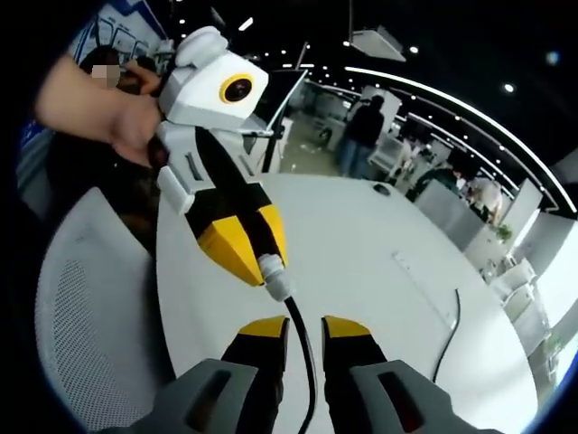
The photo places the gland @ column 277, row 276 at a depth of 4.8 inches.
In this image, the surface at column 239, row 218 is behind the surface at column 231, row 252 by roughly 1.1 inches.
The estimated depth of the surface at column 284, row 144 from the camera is 80.4 inches.
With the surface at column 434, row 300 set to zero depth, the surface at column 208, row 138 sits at -10.9 inches.
